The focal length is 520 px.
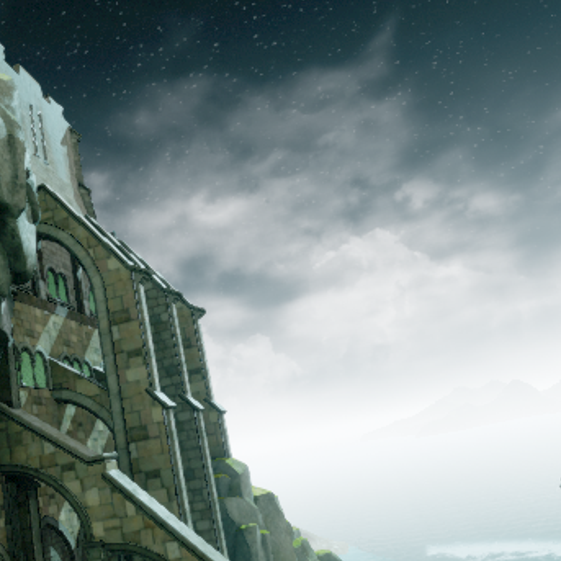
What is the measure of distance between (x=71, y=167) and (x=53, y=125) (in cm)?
282

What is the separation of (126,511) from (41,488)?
5.76 meters

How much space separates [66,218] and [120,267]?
13.5ft

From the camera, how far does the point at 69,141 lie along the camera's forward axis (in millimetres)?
35640

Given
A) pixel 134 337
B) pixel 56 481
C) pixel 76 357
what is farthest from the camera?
pixel 76 357

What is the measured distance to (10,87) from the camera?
2055cm

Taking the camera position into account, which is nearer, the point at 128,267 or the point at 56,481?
the point at 56,481

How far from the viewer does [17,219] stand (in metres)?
17.9

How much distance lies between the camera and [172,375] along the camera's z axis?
26269 millimetres

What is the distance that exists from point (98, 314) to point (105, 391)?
358 cm

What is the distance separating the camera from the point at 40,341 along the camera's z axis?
74.7 feet

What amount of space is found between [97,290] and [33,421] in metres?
7.24

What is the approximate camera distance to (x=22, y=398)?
796 inches

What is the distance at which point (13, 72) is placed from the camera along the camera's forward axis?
30.5 m

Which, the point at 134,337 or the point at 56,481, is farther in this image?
the point at 134,337

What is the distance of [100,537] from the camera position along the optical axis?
16413 mm

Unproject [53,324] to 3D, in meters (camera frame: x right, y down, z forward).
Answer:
(-11.28, 2.18, 24.31)

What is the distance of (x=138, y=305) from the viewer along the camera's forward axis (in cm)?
2300

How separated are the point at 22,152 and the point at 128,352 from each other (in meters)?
9.23

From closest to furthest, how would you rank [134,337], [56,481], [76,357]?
[56,481]
[134,337]
[76,357]

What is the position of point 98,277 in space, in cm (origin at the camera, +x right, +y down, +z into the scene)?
(-857, -12, 2363)

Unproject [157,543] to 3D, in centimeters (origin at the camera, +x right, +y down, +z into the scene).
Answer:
(-407, 878, 1608)
